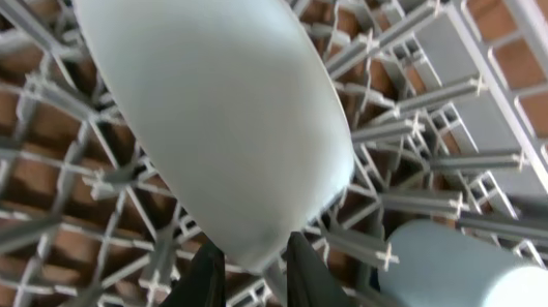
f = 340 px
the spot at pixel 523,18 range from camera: 214 mm.
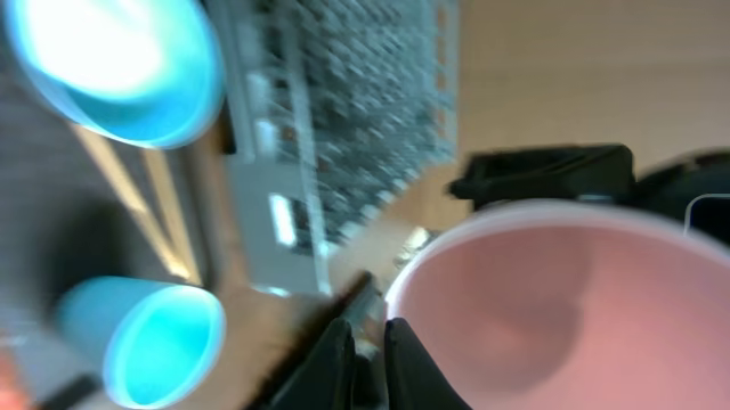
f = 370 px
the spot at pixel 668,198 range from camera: 191 mm.
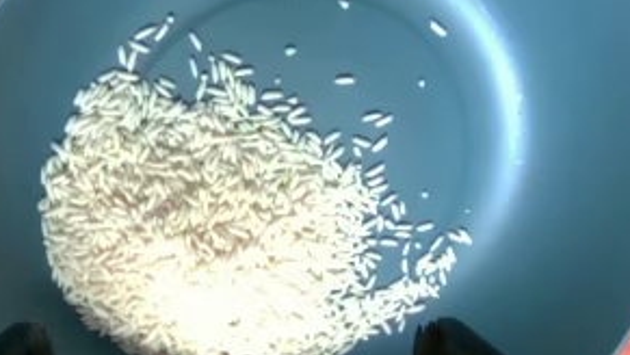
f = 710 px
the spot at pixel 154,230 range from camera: 221 mm.
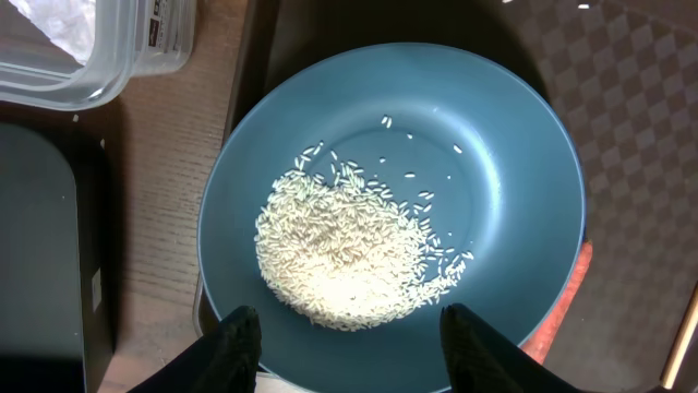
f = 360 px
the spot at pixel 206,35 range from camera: 184 mm.
